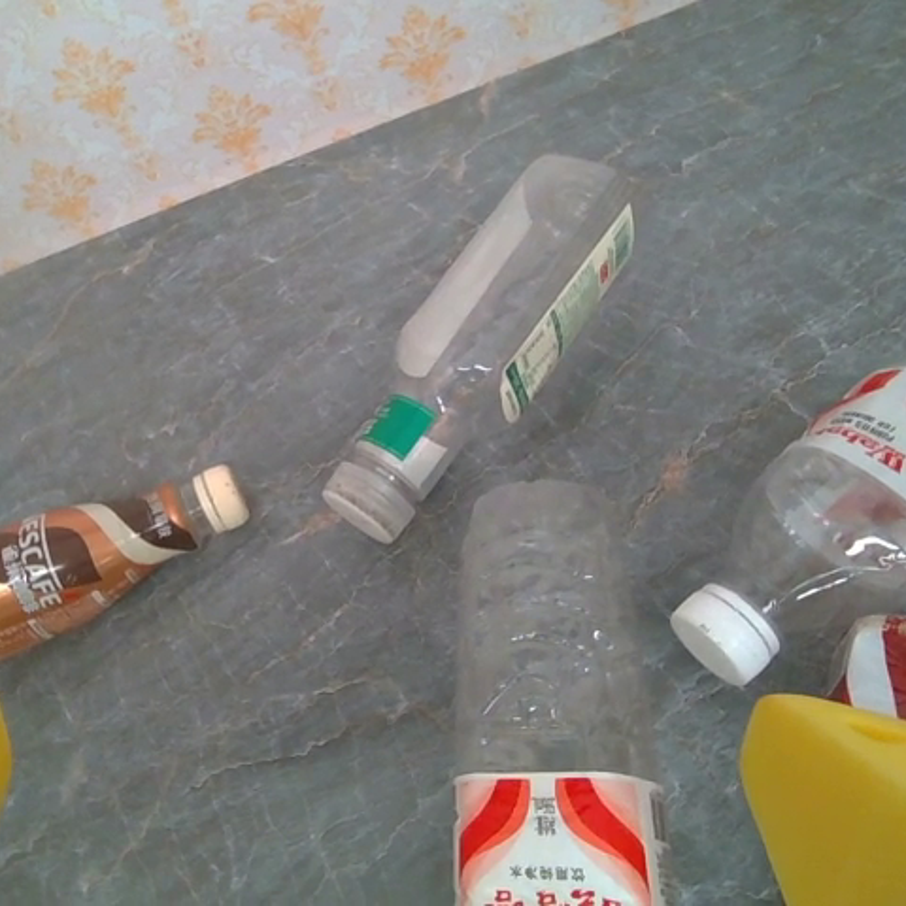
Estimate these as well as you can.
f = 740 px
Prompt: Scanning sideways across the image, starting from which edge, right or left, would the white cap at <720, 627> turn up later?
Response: Left.

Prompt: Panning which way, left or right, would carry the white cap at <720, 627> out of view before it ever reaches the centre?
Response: Left.

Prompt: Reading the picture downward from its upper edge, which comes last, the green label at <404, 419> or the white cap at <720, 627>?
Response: The white cap.

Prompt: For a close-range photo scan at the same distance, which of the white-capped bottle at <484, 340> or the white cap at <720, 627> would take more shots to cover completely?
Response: The white-capped bottle.

